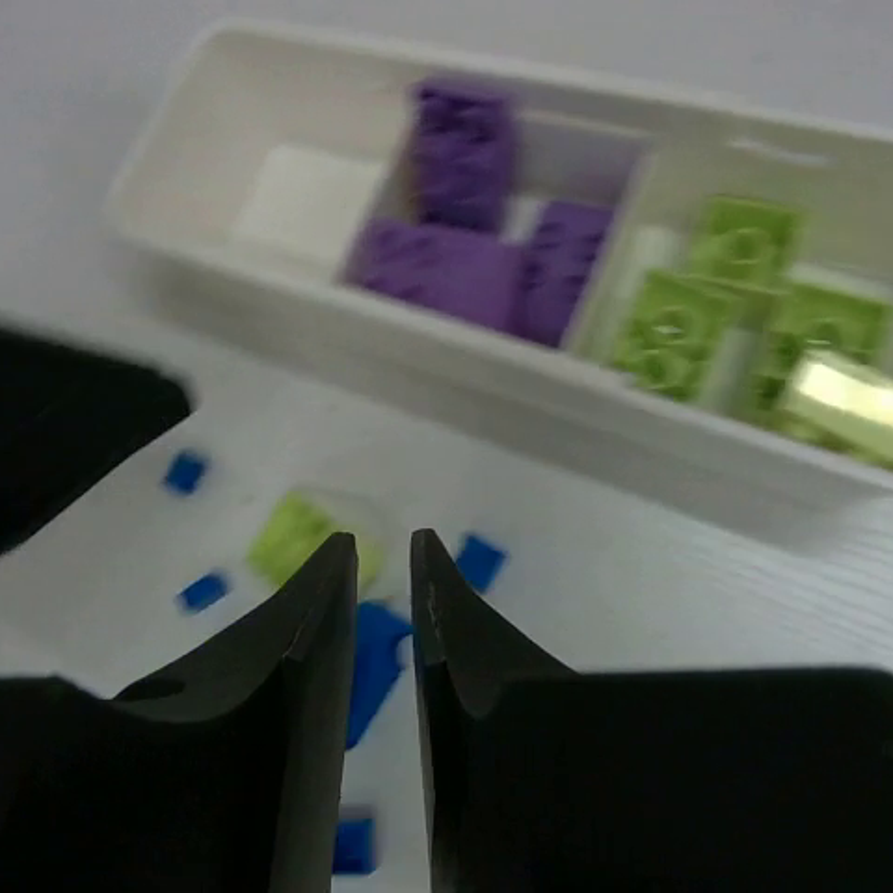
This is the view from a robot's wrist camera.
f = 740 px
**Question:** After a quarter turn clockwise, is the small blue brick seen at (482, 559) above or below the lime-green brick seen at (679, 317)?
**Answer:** above

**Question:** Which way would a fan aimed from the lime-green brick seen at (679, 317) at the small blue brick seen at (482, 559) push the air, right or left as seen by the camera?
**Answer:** left

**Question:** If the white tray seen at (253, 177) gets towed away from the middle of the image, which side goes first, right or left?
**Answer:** left

